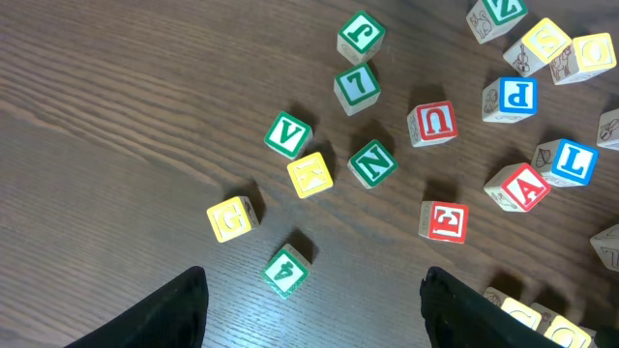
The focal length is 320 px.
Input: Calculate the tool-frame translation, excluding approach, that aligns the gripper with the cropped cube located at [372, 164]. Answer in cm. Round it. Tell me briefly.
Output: Move the gripper 5 cm right and 3 cm down.
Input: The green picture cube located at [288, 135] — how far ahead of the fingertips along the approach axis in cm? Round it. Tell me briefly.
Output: 18 cm in the pointing direction.
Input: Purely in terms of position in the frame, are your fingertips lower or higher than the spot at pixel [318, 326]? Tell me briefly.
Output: The fingertips are higher in the frame.
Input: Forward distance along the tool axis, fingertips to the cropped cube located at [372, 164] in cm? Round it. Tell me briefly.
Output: 16 cm or so.
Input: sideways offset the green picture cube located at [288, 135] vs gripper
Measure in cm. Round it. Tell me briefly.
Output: About 2 cm left.
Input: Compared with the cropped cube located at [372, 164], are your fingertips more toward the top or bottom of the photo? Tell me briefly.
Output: The fingertips are nearer the bottom of the photo than the cropped cube located at [372, 164].
